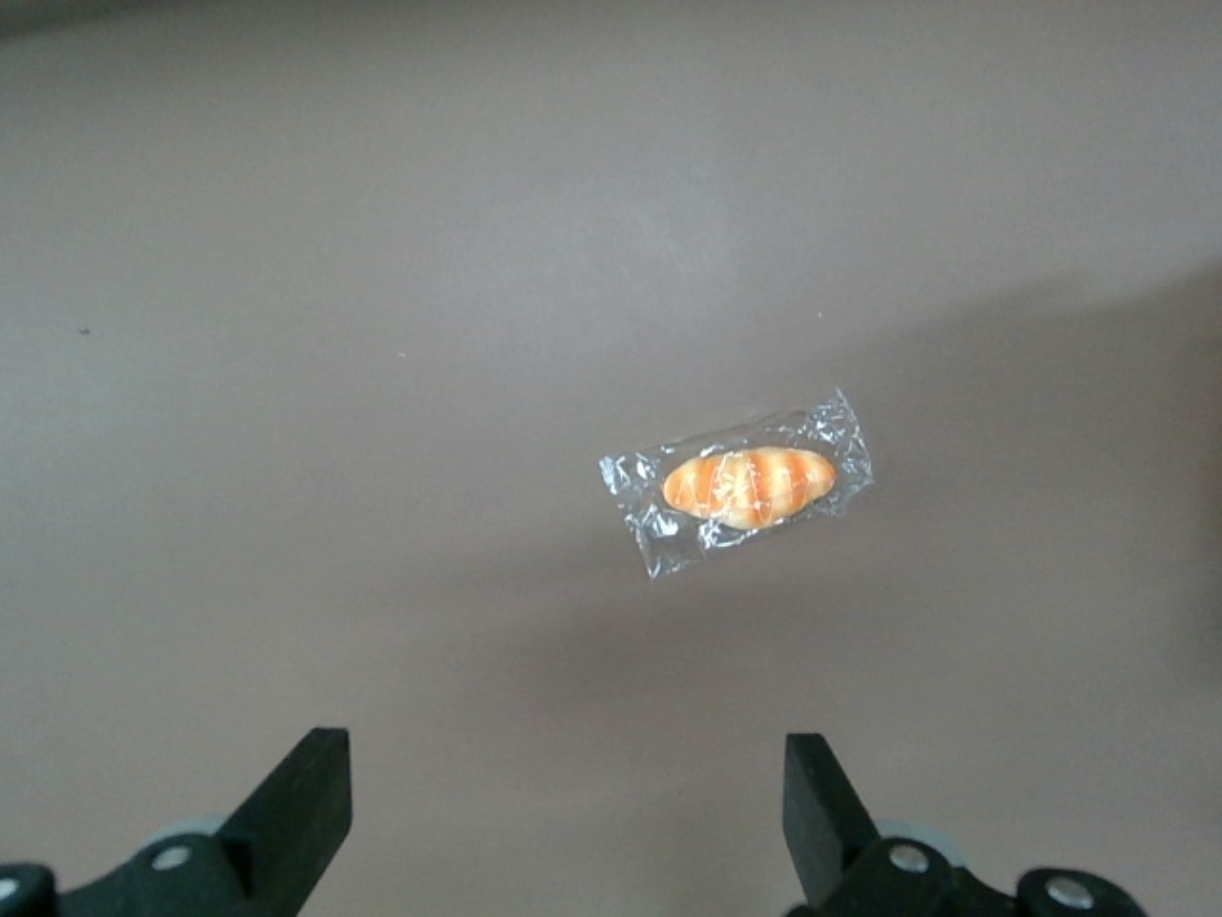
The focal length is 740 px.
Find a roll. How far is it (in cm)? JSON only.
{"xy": [741, 484], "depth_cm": 60.0}
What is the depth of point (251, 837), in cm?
11.4
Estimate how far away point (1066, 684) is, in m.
0.624
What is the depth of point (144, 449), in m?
0.622
